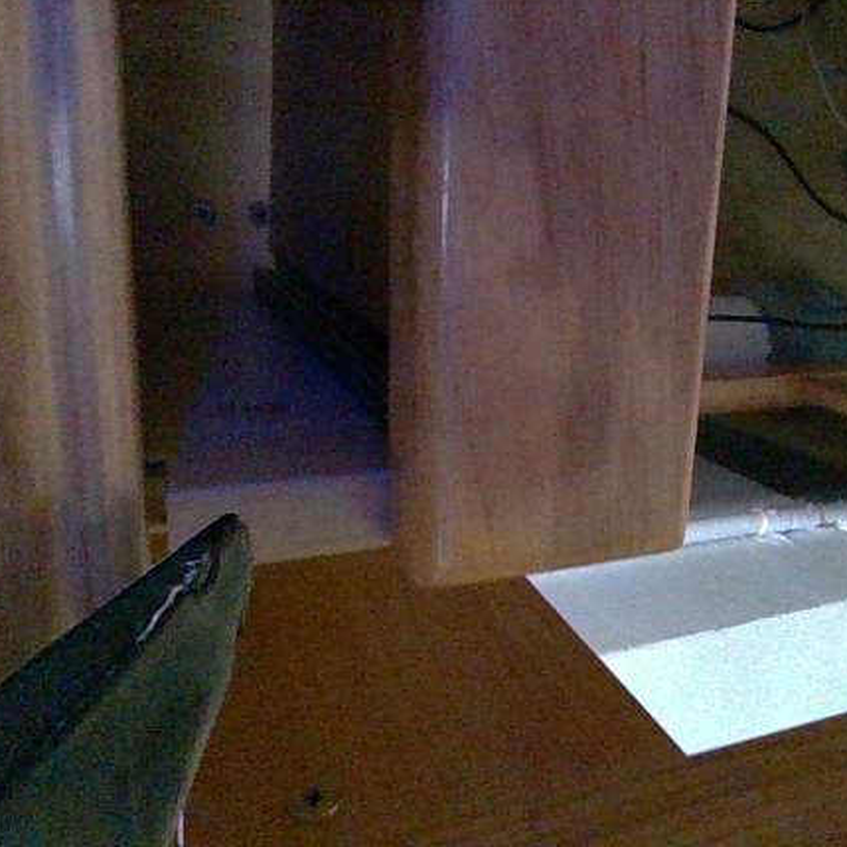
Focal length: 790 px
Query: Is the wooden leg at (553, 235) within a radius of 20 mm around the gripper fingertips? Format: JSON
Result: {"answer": false}
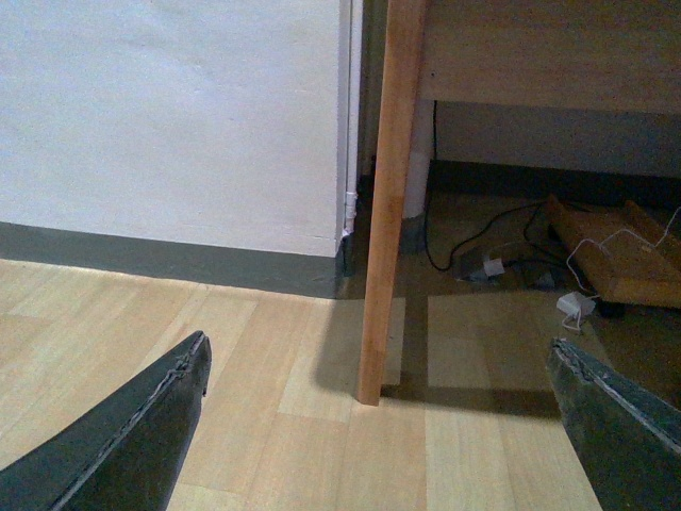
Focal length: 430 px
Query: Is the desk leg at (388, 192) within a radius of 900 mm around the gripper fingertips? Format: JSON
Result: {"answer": true}
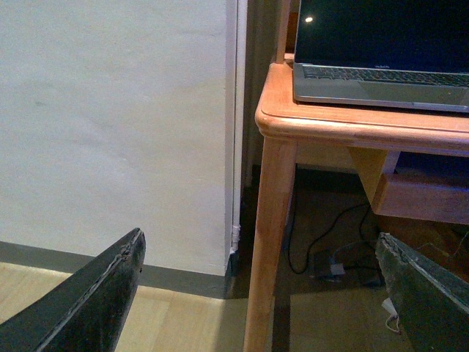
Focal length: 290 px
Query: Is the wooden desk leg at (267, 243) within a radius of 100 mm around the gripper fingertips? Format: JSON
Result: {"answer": false}
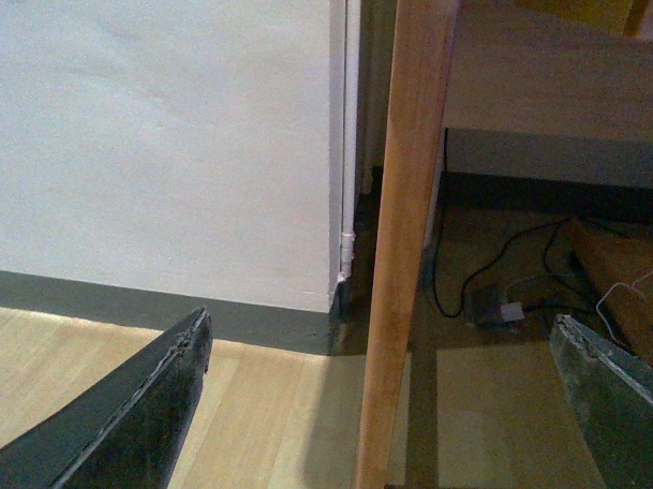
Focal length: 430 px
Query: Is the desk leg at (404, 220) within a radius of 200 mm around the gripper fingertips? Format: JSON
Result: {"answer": false}
